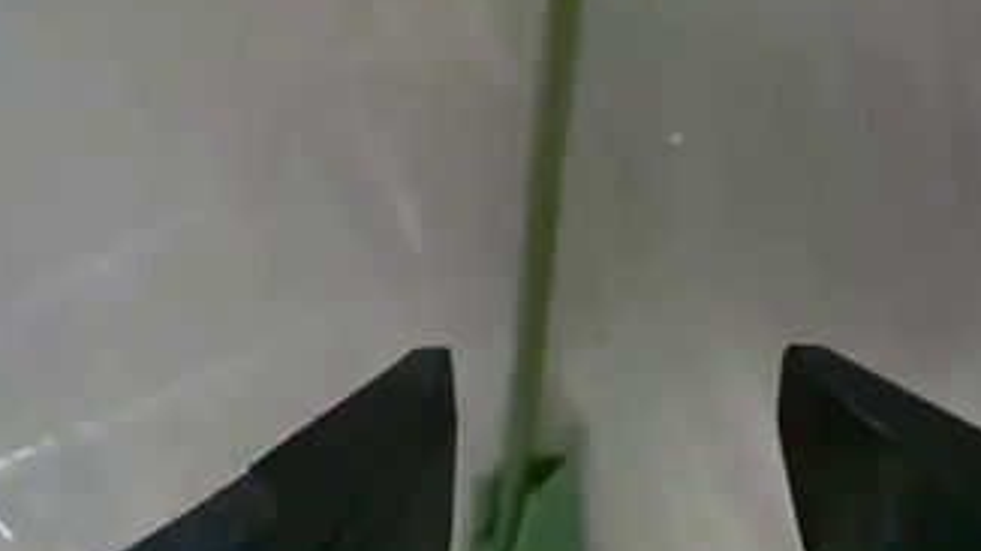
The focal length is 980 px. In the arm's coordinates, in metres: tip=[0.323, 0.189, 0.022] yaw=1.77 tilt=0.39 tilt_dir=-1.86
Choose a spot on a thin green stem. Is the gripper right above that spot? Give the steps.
Thin green stem: pixel (549, 191)
Spot straight below the gripper: (662, 342)
Gap right in the image ≈ -0.015 m
Gap up in the image ≈ 0.020 m
Image right, in the arm's axes = (cos(yaw), sin(yaw)) = (cos(1.77), sin(1.77)) = (-0.198, 0.980)
Image up, in the arm's axes = (-sin(yaw), cos(yaw)) = (-0.980, -0.198)
Move = gap right * image right + gap up * image up = -0.015 * (-0.198, 0.980) + 0.020 * (-0.980, -0.198) = (-0.017, -0.019) m
Target = tip + move = (0.323, 0.189) + (-0.017, -0.019) = (0.306, 0.170) m
Distance to move = sqrt((-0.017)^2 + (-0.019)^2) = 0.025 m
Lined up (within 0.02 m)? 0.025 >= 0.02, so no
